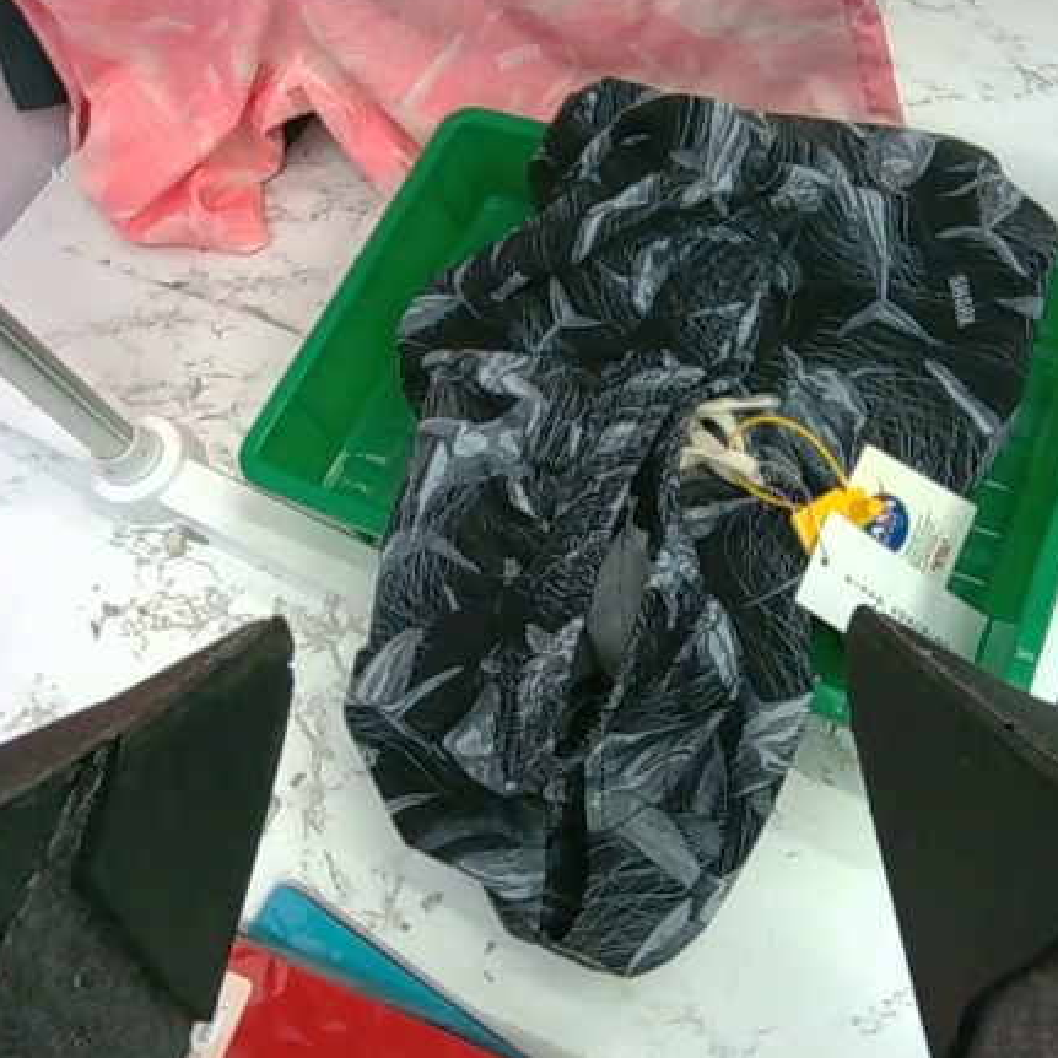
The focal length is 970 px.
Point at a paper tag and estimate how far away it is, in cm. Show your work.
Position in the image: (924, 521)
Endpoints: (886, 545), (924, 480)
Span in pixels = √((924 - 886)² + (545 - 480)²) = 75 px
Real span ≈ 3.5 cm
Distance from the camera = focal length · real span / span in pixels = 970 · 3.5 / 75 = 45.3 cm
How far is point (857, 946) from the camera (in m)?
0.402
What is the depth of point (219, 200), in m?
0.598
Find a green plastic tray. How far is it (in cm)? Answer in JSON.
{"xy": [330, 440], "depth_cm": 52.1}
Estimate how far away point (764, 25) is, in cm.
50.5
